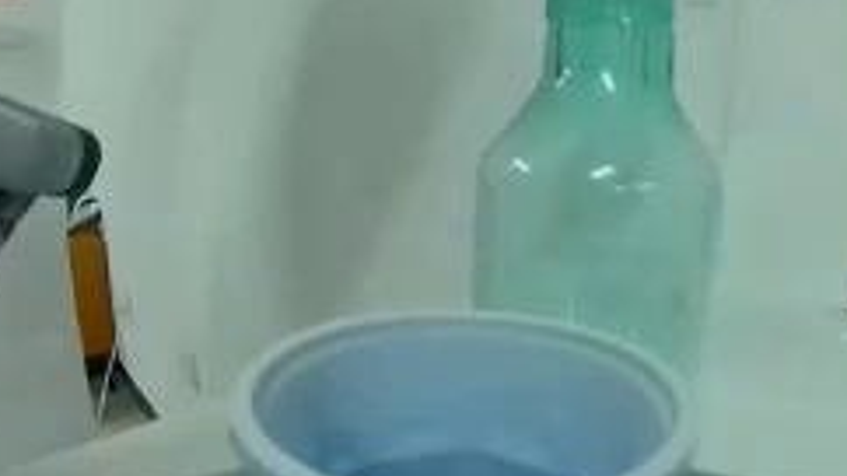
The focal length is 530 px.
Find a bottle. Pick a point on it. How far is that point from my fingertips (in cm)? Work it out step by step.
Where the fingertips would meet: at (424, 457), depth ≈ 10.7 cm
Bottle: at (593, 208), depth ≈ 24.2 cm
Ahead = object depth - fingertip depth = 24.2 - 10.7 = 13.5 cm
Right of the fingertips ≈ 7.1 cm
Down from the fingertips ≈ -5.4 cm
Distance = √(ahead² + right² + down²) = √(13.5² + 7.1² + (-5.4)²) = 16.2 cm
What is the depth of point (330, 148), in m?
0.61
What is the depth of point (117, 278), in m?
1.35
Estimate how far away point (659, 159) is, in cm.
22.9
